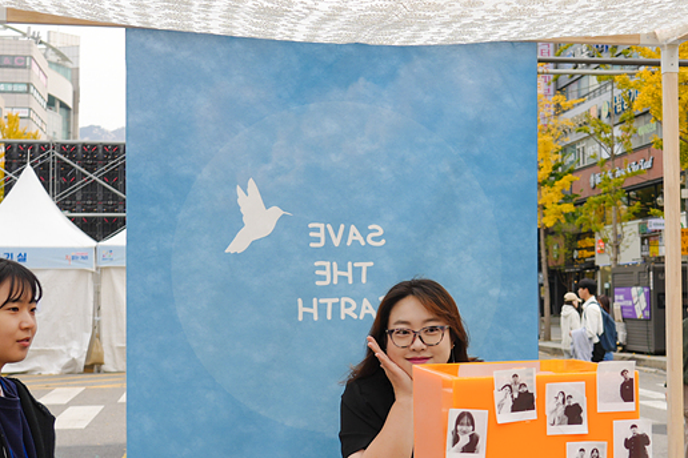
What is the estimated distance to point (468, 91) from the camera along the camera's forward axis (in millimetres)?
4220

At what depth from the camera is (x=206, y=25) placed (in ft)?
13.5

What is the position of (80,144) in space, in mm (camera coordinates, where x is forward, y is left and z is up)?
(34123, 8978, 2923)

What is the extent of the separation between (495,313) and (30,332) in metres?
2.17

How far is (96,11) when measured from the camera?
165 inches

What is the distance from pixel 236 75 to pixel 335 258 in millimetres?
895

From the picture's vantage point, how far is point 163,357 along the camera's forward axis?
13.2ft

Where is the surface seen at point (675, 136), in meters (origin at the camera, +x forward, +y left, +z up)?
(4.33, -1.56, 0.44)

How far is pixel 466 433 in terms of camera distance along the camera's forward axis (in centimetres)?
205

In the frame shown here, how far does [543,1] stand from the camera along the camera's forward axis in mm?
3851

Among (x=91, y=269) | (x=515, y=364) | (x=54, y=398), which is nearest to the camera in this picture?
(x=515, y=364)

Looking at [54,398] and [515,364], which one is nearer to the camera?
[515,364]

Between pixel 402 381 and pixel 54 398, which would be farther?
pixel 54 398

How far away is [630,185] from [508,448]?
124 ft

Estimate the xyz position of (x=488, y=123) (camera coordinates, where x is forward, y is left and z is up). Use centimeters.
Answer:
(421, -65, 48)

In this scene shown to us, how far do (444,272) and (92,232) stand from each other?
109 feet

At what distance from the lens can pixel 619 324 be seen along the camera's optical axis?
23682mm

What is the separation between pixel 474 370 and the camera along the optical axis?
2.43 metres

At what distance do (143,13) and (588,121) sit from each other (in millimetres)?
21210

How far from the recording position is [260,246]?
410cm

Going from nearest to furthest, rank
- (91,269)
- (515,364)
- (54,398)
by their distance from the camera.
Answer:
(515,364) → (54,398) → (91,269)

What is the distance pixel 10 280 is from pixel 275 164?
1.69m
